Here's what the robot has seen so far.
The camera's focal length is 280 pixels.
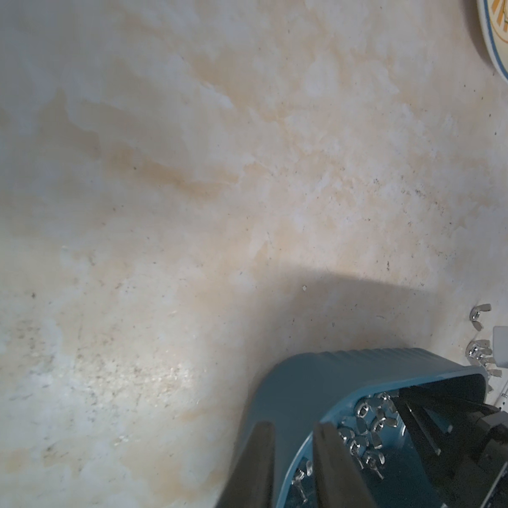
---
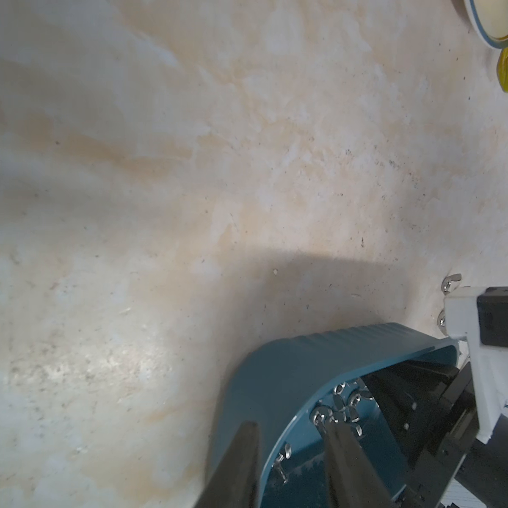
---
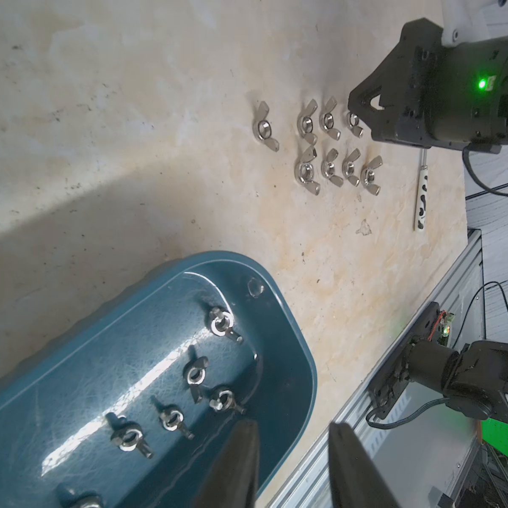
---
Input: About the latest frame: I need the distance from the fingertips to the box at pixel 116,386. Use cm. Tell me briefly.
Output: 14.8 centimetres in a straight line.
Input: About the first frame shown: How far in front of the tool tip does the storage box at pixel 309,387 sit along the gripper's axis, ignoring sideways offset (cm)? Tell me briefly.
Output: Close to 5.9 centimetres.
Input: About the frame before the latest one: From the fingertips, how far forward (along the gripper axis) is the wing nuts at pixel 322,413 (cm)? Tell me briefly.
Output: 11.4 centimetres more.
